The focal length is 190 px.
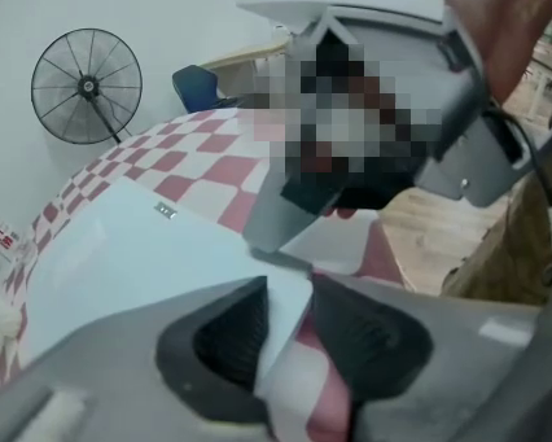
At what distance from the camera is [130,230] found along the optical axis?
0.179 meters

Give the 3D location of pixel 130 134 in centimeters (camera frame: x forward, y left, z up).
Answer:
(135.9, 127.5, 69.0)

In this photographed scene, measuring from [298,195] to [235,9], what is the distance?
3.021 meters

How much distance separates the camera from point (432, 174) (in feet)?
0.283

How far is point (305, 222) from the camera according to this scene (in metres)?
0.114

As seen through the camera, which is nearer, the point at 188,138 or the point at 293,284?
the point at 293,284

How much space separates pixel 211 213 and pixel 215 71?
2373 millimetres

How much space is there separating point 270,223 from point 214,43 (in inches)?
101.87

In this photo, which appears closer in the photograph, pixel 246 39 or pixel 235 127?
pixel 235 127

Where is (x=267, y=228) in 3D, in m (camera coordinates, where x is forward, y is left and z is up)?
(0.124, 0.005, -0.005)

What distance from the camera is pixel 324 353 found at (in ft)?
0.472

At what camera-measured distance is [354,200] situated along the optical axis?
13.8 centimetres

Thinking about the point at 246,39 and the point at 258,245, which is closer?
the point at 258,245

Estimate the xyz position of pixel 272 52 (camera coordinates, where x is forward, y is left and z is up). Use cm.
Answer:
(126.5, 4.1, 140.4)

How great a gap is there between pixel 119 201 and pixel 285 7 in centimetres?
27.2

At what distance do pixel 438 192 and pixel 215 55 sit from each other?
8.511 ft

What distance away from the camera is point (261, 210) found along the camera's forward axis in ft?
0.391

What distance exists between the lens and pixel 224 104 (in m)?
1.416

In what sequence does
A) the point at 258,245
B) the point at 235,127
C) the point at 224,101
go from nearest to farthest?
the point at 258,245 → the point at 235,127 → the point at 224,101

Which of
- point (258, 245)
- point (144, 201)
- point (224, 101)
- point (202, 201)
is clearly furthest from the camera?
point (224, 101)

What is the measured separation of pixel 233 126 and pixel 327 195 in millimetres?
374

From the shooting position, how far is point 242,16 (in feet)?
5.525

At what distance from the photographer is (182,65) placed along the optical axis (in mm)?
1460
